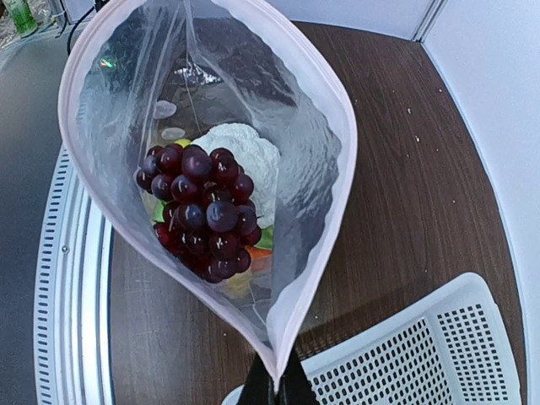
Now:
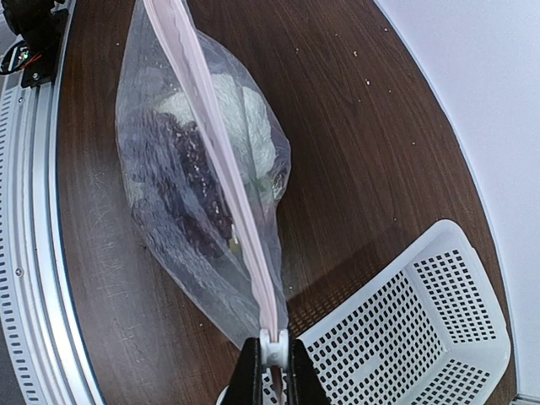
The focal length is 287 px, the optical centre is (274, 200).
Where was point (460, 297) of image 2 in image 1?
[477, 353]
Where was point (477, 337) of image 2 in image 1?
[489, 396]
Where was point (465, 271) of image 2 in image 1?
[485, 326]
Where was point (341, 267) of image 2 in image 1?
[367, 306]
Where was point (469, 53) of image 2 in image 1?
[515, 118]
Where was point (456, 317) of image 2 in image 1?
[470, 374]
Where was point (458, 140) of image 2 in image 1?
[498, 203]
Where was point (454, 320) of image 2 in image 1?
[468, 376]
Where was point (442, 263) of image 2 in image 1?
[464, 317]
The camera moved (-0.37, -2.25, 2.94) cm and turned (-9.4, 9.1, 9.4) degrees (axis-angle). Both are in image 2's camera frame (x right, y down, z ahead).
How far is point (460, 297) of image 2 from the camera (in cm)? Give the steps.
Match in image 1: (477, 353)
Lens distortion: too large to triangulate
Depth ≈ 33.2 cm
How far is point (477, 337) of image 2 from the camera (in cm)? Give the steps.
Match in image 1: (489, 396)
Lens distortion: too large to triangulate
Depth ≈ 31.7 cm
